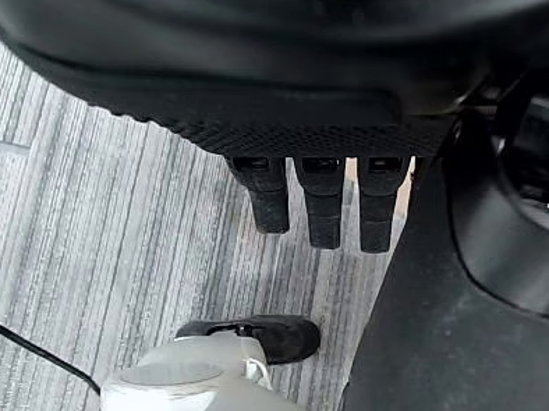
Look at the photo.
Question: I want to know how far point (415, 222) is from the camera.
Answer: 2.5 in

Question: Compare the depth of point (265, 202) and point (414, 230). Which is farther?
Answer: point (265, 202)

Question: Is the distance from the camera to point (516, 36) smaller than the distance from the camera to point (195, 381)? Yes or no?
Answer: yes

Question: How far back from the lens is point (194, 322)?
Answer: 23.1 in

Question: What's the range from the camera to point (213, 400)?
Answer: 9.5 in

Question: Q: distance between point (516, 36) and point (414, 230)?
Answer: 1.2 in

